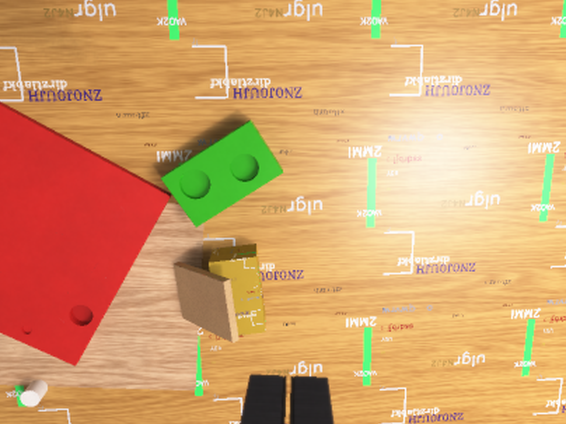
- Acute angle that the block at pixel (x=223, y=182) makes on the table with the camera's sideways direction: 32 degrees
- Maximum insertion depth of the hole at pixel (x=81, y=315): 0.9 centimetres
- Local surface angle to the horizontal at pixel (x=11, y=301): 0 degrees
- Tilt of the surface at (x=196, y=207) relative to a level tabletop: 0 degrees
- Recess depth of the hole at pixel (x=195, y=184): 0.8 centimetres
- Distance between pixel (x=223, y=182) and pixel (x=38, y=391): 30.7 centimetres
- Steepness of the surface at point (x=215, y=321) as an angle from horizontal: 46 degrees
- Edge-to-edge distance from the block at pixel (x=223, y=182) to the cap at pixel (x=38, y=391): 25.5 centimetres
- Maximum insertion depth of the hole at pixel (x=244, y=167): 1.0 centimetres
